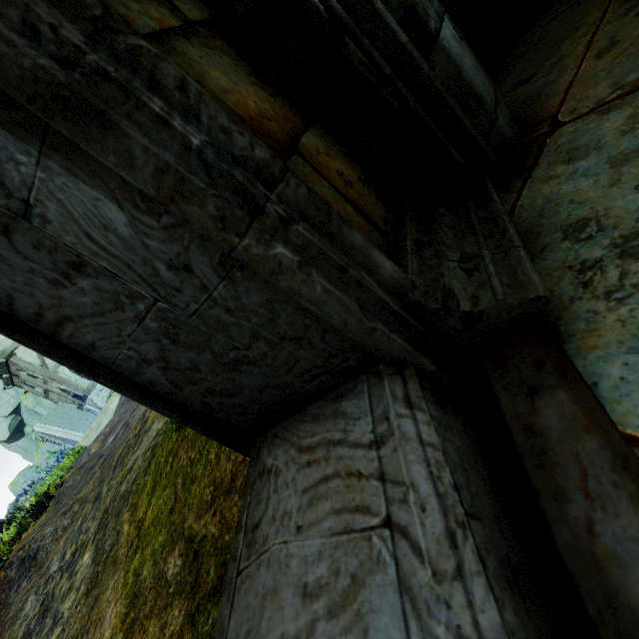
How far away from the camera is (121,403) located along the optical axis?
422 inches

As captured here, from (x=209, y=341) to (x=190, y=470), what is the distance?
6.71 feet

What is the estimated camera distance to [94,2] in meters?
0.53

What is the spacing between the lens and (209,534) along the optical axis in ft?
6.25

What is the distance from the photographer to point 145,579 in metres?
2.12

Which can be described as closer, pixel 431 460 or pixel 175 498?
pixel 431 460

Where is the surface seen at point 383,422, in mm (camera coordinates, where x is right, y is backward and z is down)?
(138, -687, 222)

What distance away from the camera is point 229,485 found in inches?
78.4

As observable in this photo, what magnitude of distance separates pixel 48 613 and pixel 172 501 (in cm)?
250

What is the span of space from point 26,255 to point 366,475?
2.84 ft

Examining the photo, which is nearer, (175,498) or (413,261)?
(413,261)

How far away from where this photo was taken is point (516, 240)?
925 mm

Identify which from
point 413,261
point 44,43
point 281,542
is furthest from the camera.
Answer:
point 413,261

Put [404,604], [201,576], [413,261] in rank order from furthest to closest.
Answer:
[201,576], [413,261], [404,604]

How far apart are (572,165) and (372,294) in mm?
877

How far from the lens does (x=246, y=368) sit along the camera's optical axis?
2.89ft

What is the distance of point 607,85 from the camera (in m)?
1.14

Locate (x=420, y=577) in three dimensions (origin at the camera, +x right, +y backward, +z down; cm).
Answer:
(15, -46, 37)

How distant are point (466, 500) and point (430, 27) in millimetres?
1356

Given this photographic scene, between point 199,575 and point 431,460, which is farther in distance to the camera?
point 199,575

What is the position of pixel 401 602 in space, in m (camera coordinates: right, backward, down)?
(0.12, -0.46, 0.41)

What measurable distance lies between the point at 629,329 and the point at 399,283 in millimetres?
479

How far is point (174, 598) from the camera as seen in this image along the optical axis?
71.2 inches
